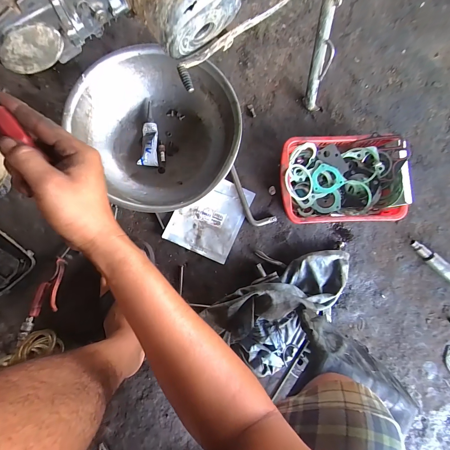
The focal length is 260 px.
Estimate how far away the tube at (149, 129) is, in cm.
62.3
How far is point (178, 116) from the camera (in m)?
0.535
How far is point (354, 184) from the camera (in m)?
0.525
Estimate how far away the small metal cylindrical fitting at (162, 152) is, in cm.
62.5
